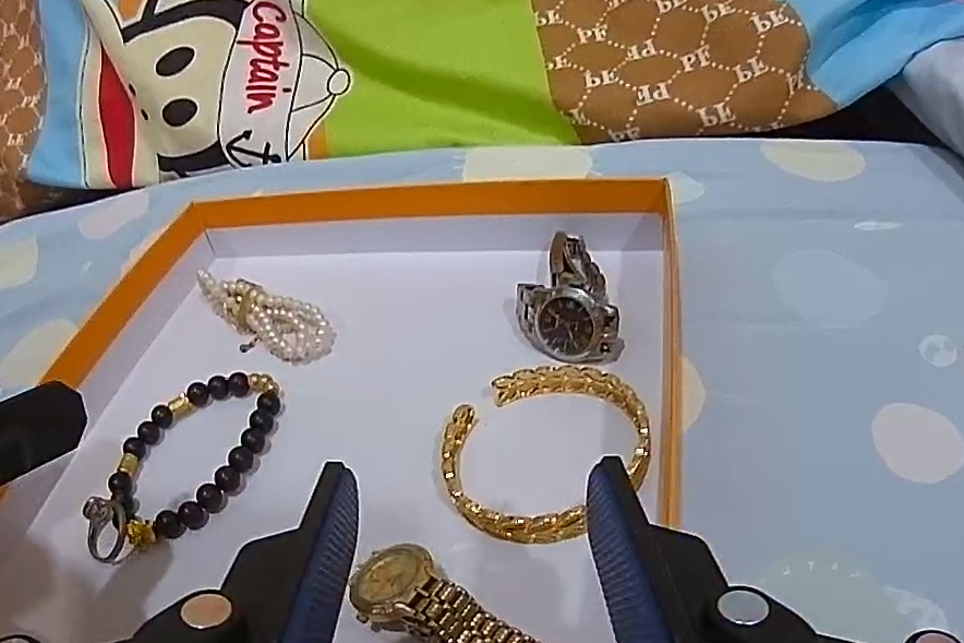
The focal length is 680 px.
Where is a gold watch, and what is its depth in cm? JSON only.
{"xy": [398, 588], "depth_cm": 15.2}
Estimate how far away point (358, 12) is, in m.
0.39
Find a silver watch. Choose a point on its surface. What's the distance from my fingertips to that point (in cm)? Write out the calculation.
Where the fingertips would meet: at (477, 502), depth: about 12.9 cm
Silver watch: at (567, 317), depth: about 20.8 cm
Forward = object depth - fingertip depth = 20.8 - 12.9 = 7.9 cm
Right of the fingertips: about 2.8 cm
Down from the fingertips: about -3.6 cm
Distance = sqrt(forward^2 + right^2 + down^2) = sqrt(7.9^2 + 2.8^2 + (-3.6)^2) = 9.1 cm
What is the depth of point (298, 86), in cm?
40.3
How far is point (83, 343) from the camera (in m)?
0.23
